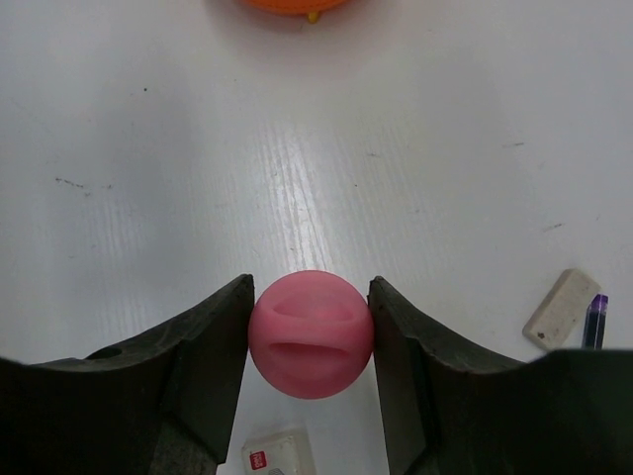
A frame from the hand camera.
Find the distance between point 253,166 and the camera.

0.269 m

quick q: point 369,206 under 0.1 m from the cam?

Nope

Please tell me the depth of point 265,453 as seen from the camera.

0.216 m

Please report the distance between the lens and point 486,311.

0.250 m

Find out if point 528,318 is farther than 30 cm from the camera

Nope

